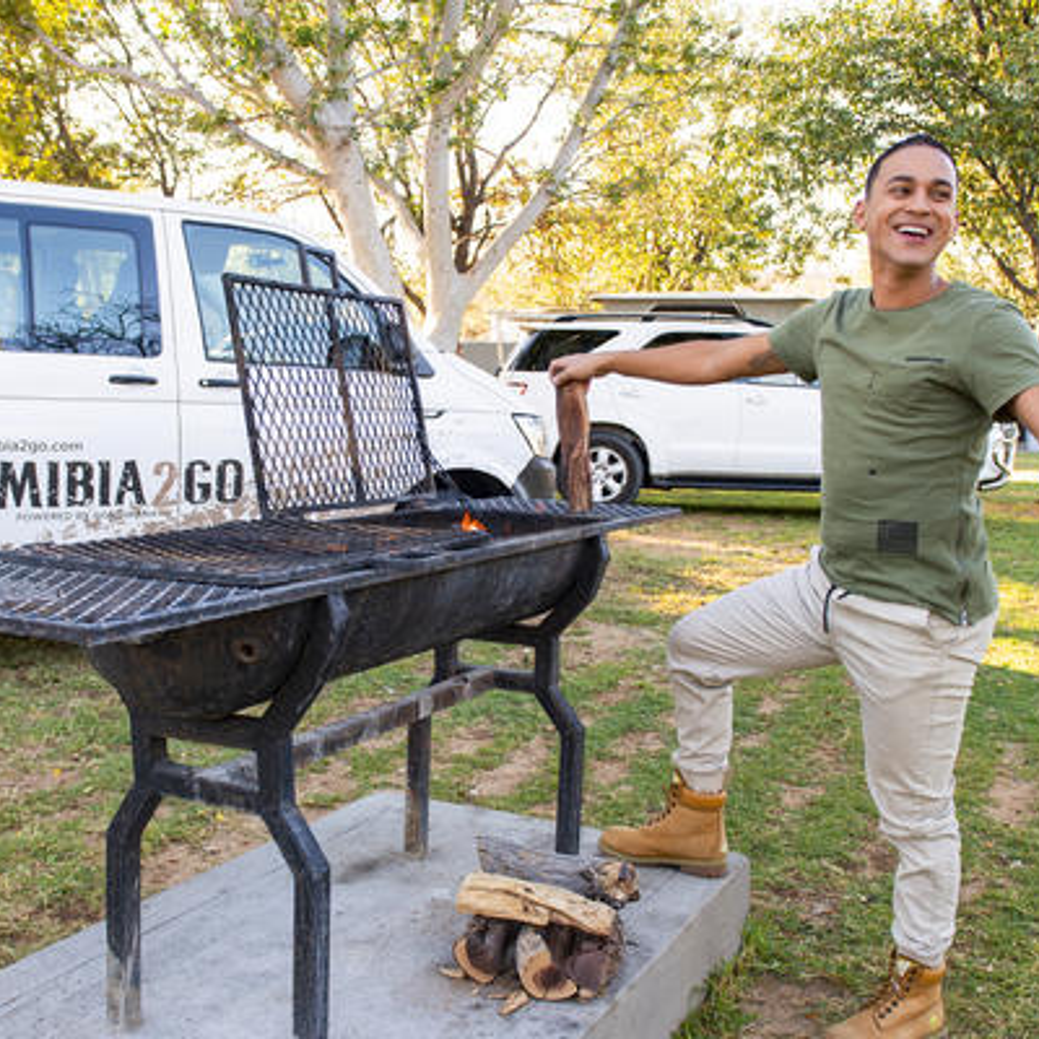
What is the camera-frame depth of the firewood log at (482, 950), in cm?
283.2
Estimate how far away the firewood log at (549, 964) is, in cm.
275.2
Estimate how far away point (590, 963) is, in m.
2.766
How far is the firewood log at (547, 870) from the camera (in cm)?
303.5
